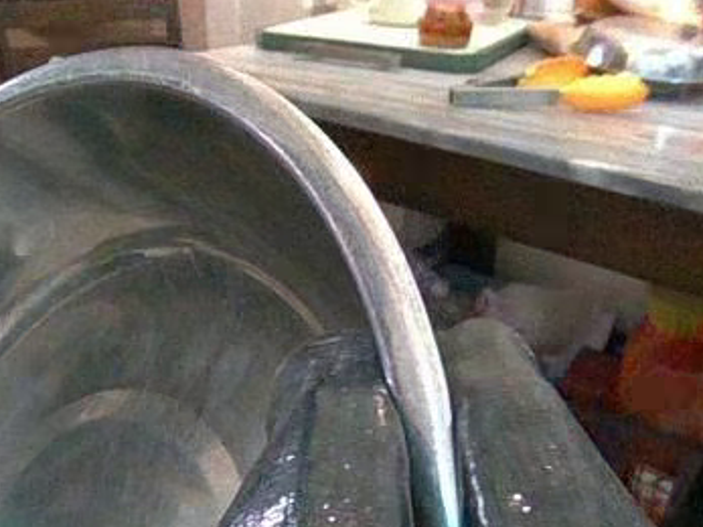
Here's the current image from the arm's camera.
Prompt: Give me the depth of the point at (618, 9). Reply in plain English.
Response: The point at (618, 9) sits about 38.3 in away.

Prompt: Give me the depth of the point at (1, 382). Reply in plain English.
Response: The point at (1, 382) sits about 6.7 in away.

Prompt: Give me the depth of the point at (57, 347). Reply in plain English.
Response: The point at (57, 347) sits about 6.6 in away.

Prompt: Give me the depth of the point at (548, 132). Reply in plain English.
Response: The point at (548, 132) sits about 28.5 in away.

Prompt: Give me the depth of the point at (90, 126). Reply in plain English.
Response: The point at (90, 126) sits about 5.3 in away.

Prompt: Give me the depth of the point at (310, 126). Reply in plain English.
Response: The point at (310, 126) sits about 3.9 in away.

